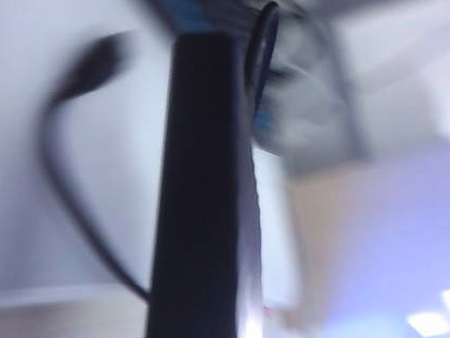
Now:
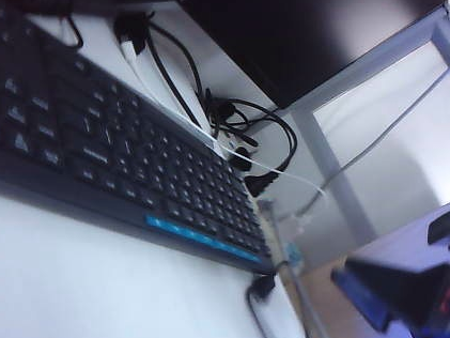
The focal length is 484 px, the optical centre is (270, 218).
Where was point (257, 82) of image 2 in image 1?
out of view
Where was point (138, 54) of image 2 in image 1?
out of view
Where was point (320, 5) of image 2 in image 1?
out of view
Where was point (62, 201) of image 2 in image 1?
out of view
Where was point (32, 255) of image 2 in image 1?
out of view
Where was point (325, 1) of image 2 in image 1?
out of view
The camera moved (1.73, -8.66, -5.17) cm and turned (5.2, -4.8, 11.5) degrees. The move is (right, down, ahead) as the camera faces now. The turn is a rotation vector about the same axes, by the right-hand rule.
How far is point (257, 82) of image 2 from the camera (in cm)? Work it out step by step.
In image 1: out of view, so can't triangulate
Estimated depth: about 57.2 cm
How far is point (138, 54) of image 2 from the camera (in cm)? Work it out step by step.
In image 1: out of view, so can't triangulate
Estimated depth: about 50.4 cm
